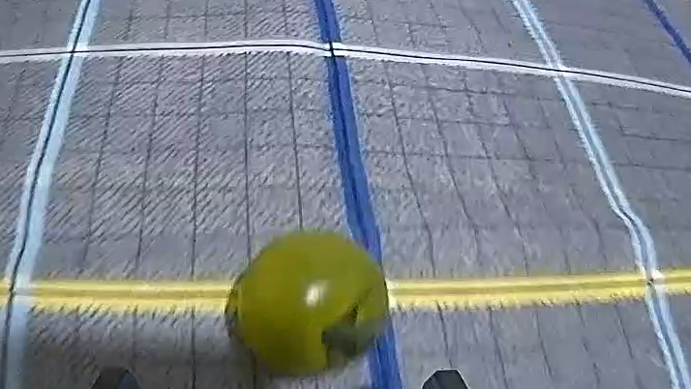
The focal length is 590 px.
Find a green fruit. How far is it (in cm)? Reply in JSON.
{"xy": [310, 305], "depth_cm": 13.3}
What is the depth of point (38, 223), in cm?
17.5
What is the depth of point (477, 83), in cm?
22.6
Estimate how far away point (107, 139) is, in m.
0.195
